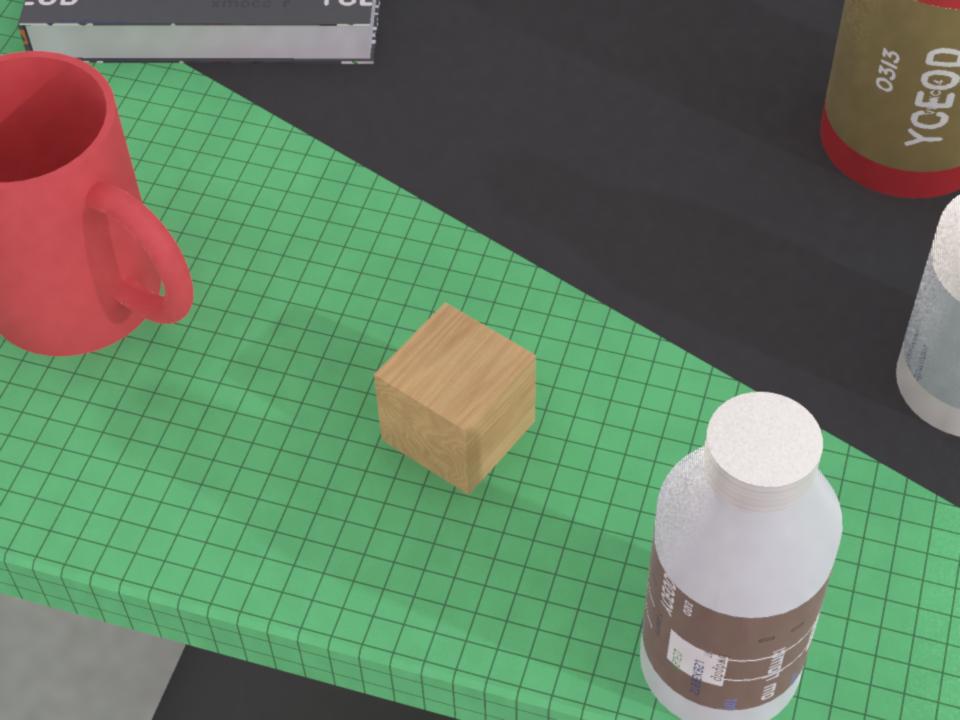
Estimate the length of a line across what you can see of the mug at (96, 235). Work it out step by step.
Physical size ≈ 10.4 cm
Endpoints: (96, 350), (97, 70)
Size in the image = √((97 - 96)² + (350 - 70)²) = 280 px
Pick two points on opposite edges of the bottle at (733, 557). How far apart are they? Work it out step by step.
Physical size ≈ 5.0 cm
Endpoints: (652, 547), (831, 569)
Size in the image = √((831 - 652)² + (569 - 547)²) = 180 px
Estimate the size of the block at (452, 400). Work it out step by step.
Physical size ≈ 5.4 cm
Endpoints: (414, 460), (496, 332)
Size in the image = √((496 - 414)² + (460 - 332)²) = 152 px
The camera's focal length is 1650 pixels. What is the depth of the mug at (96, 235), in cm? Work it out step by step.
Depth = focal length · physical size / size in the image = 1650 · 10.4 / 280 = 61.3 cm
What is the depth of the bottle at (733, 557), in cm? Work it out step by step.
Depth = focal length · physical size / size in the image = 1650 · 5.0 / 180 = 45.8 cm
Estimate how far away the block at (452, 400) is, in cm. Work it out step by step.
Depth = focal length · physical size / size in the image = 1650 · 5.4 / 152 = 58.6 cm
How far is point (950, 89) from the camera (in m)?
0.601
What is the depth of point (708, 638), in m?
0.470
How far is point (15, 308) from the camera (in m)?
0.590
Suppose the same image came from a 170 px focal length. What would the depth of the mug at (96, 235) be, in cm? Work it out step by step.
Depth = focal length · physical size / size in the image = 170 · 10.4 / 280 = 6.3 cm
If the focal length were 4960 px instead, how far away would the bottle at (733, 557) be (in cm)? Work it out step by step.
Depth = focal length · physical size / size in the image = 4960 · 5.0 / 180 = 137.8 cm
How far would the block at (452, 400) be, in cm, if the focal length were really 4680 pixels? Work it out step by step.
Depth = focal length · physical size / size in the image = 4680 · 5.4 / 152 = 166.3 cm
